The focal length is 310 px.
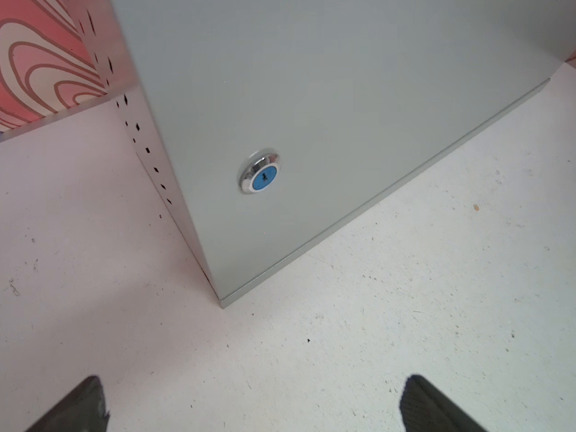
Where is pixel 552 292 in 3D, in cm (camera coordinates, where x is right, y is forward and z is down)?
(26.4, 34.1, 7.2)

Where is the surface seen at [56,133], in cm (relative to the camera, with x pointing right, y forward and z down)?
(-31.5, 38.3, -10.5)

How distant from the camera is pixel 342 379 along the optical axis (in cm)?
28.1

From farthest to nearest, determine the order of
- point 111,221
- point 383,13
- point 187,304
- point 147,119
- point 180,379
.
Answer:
point 111,221
point 187,304
point 180,379
point 383,13
point 147,119

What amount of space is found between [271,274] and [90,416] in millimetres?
234

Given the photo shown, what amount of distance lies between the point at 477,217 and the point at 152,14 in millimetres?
392

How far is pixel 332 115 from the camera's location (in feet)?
0.565

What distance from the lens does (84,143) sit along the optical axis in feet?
1.246

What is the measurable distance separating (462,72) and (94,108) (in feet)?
1.440

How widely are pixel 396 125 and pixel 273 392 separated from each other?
0.758ft

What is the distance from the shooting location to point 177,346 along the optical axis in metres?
0.278

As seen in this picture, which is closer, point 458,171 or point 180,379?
point 180,379

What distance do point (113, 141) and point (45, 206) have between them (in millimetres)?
112

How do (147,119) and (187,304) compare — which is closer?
(147,119)

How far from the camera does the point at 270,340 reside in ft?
0.951

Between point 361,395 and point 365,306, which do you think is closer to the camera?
point 361,395

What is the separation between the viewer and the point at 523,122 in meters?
0.456

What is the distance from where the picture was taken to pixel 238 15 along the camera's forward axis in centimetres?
9.4

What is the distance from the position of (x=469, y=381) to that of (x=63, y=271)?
1.336 feet

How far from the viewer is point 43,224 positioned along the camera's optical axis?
320 mm

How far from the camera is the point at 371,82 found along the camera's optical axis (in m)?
0.173

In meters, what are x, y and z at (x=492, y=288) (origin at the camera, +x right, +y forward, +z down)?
(0.204, 0.336, 0.070)

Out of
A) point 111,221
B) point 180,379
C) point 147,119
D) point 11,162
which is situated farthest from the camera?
point 11,162
